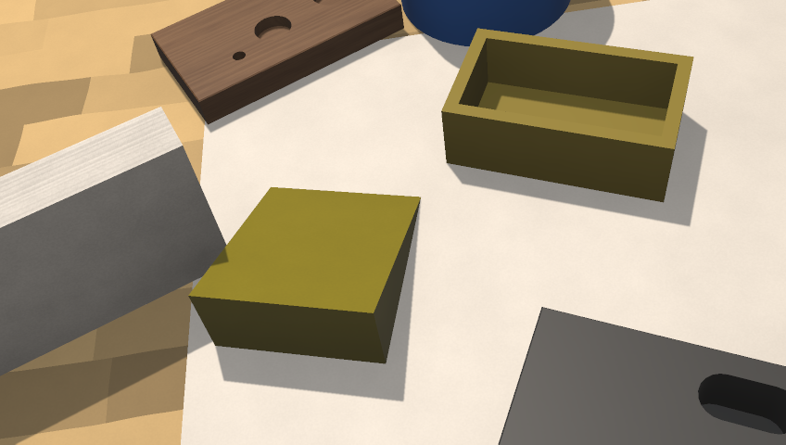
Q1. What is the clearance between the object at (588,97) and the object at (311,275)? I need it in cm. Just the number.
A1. 2.0

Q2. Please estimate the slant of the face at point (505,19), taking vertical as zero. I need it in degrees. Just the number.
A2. 1

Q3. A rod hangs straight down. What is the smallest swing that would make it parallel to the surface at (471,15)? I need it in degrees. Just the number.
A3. 1

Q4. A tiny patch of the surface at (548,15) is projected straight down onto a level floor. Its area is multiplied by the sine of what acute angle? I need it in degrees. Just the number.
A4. 1

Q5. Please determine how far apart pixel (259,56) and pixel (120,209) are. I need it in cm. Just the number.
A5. 12.6

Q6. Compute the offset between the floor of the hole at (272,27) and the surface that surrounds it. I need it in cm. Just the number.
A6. 0.6

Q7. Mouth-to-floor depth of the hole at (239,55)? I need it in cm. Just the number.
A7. 0.4

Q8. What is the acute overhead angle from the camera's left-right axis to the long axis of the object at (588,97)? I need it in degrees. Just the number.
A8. 20

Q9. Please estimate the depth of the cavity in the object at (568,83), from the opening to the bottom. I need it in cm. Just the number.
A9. 2.4

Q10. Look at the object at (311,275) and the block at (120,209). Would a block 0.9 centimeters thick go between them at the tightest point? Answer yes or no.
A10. No

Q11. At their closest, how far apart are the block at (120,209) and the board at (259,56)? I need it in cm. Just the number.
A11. 5.8

